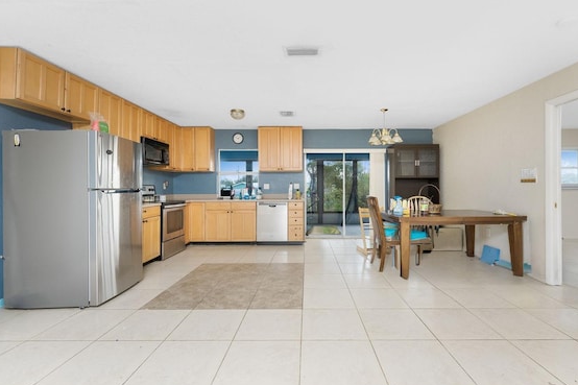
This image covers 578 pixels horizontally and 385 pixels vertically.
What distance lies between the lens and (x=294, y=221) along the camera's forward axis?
547 centimetres

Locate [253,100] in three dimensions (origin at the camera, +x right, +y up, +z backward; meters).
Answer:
(-0.53, 1.39, -4.08)

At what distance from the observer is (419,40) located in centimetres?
230

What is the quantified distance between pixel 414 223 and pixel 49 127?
14.7ft

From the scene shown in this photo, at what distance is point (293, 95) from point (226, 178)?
2.99 meters

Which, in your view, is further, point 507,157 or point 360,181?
point 360,181

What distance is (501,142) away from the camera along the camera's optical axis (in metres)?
3.73

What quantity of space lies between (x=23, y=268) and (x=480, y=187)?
5919 mm

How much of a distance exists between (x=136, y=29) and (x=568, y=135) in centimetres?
864

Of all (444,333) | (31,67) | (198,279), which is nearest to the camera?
(444,333)

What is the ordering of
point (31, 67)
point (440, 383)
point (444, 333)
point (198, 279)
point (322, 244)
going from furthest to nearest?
1. point (322, 244)
2. point (198, 279)
3. point (31, 67)
4. point (444, 333)
5. point (440, 383)

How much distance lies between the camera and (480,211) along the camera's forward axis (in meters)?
3.94

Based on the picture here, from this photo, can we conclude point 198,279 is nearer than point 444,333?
No

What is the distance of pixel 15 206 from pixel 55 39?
1602 mm

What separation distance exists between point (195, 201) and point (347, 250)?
10.4 feet

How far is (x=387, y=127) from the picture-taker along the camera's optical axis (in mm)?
5703

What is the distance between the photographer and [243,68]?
297 cm

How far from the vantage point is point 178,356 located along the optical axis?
192 cm

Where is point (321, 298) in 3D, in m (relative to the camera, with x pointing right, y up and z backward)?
(0.35, -1.10, -2.79)

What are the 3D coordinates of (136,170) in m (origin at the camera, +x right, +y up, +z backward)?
(-1.79, 0.26, -3.32)

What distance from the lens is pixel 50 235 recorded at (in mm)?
2745

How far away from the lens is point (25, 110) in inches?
119

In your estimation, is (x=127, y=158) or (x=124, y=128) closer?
(x=127, y=158)
